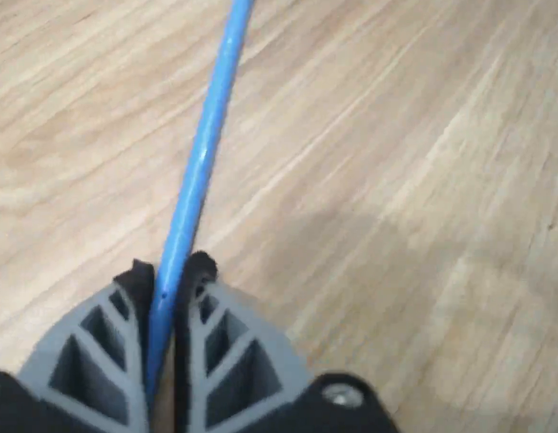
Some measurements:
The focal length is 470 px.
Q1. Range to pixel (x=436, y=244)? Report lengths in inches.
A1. It's roughly 5.4 in from the lens.

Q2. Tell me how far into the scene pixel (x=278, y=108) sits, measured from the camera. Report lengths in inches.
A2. 5.9 in.

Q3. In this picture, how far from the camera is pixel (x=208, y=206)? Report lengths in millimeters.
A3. About 130 mm from the camera.

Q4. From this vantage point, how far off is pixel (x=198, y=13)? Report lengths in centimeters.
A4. Roughly 16.5 cm from the viewpoint.

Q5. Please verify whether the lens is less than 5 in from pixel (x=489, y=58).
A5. no

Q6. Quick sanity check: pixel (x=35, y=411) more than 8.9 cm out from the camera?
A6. no

